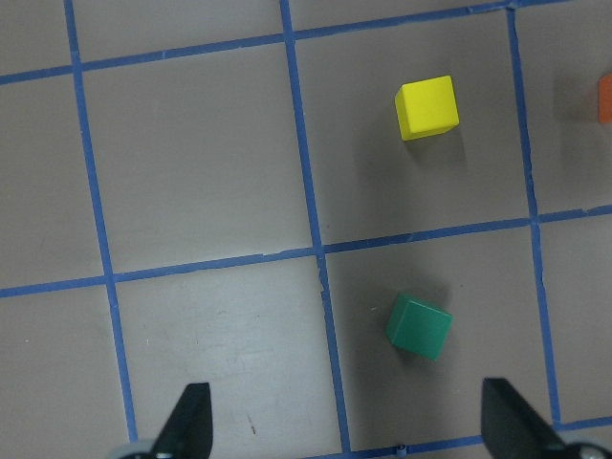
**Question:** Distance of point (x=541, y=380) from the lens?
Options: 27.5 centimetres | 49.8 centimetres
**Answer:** 49.8 centimetres

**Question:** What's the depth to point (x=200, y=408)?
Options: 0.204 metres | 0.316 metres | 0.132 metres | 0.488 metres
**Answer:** 0.132 metres

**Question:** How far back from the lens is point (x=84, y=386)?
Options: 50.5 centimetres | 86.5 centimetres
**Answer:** 50.5 centimetres

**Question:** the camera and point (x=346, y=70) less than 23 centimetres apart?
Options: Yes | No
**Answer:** No

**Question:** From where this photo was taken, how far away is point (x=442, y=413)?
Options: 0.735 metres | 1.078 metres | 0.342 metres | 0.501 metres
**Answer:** 0.501 metres

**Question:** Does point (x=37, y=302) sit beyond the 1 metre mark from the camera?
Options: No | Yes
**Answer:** No

